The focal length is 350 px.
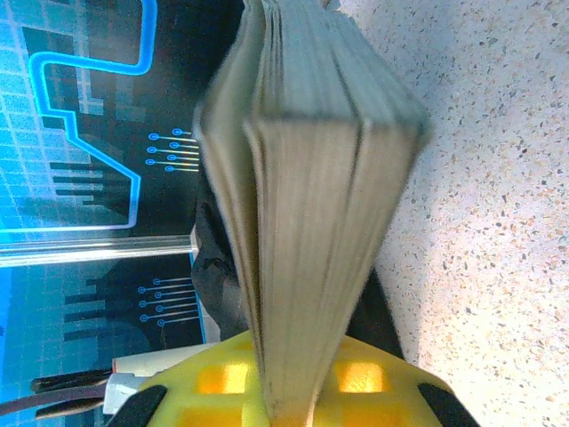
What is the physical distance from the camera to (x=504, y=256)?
0.658 feet

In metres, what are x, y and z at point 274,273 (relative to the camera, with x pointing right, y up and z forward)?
(-0.002, -0.008, 0.050)

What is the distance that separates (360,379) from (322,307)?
30 millimetres

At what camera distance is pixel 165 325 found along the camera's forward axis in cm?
87.8

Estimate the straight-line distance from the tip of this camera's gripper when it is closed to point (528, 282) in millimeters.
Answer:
163

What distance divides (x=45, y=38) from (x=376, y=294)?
503 mm

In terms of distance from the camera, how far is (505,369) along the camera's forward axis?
0.662 ft

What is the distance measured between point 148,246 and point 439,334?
0.842 m

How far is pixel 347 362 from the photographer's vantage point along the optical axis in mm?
71

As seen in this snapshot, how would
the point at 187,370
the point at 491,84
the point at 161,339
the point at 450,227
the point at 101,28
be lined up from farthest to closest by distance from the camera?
the point at 161,339 > the point at 101,28 > the point at 450,227 > the point at 491,84 > the point at 187,370

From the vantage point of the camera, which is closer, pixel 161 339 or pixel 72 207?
pixel 72 207

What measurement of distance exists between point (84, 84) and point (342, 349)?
0.574 m

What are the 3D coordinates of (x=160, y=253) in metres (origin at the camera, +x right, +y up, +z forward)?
(-0.342, -0.098, 0.949)

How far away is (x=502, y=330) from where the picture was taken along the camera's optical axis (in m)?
0.203

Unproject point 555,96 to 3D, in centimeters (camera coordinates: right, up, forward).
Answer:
(13.7, 6.1, 17.6)

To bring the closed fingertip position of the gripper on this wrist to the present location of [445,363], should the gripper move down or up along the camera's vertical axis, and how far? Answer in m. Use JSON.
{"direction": "down", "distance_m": 0.066}

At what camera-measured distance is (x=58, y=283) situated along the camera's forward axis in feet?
2.733

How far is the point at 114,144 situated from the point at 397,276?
0.556 m

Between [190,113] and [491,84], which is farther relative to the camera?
[190,113]

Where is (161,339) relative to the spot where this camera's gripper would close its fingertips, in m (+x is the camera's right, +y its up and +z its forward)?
(-0.310, -0.268, 0.765)

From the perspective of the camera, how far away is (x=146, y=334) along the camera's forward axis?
85.1cm

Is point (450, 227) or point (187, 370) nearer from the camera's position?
point (187, 370)

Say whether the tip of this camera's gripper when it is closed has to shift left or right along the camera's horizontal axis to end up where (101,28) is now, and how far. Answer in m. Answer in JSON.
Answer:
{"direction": "left", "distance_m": 0.238}

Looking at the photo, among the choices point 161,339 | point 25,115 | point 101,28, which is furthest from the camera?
point 161,339

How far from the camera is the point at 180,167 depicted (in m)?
0.721

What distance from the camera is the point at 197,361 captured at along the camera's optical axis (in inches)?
2.82

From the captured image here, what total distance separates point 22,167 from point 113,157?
154mm
